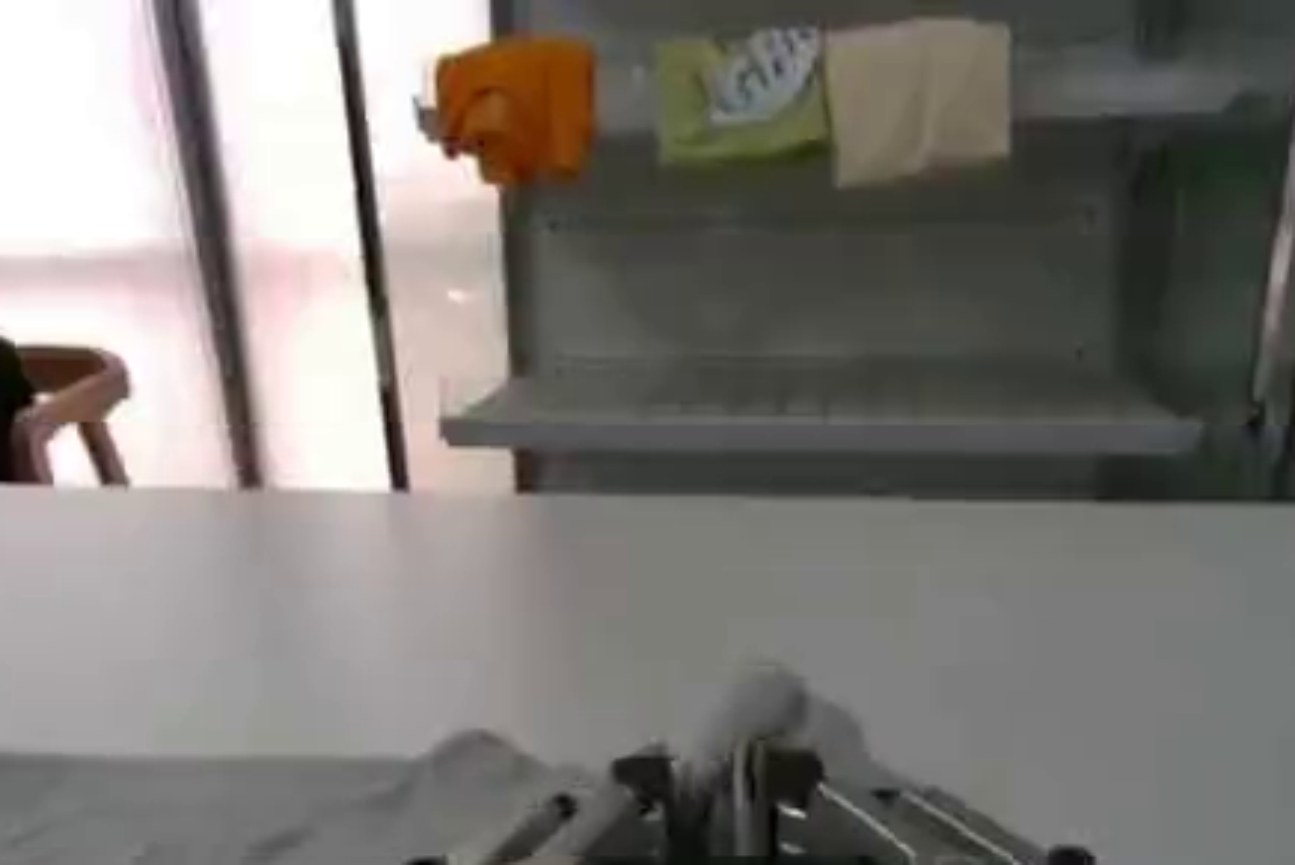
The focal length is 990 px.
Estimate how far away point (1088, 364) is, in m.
1.435
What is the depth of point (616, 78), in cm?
112.9
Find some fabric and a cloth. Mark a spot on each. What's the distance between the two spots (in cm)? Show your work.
Fabric: pixel (512, 84), depth: about 109.2 cm
Cloth: pixel (913, 72), depth: about 103.5 cm
Offset across the image: about 43.5 cm
Depth offset = 109.2 - 103.5 = 5.7 cm
Straight-line distance = sqrt(offset across the image^2 + depth offset^2) = sqrt(43.5^2 + 5.7^2) = 43.9 cm
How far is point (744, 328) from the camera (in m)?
1.518
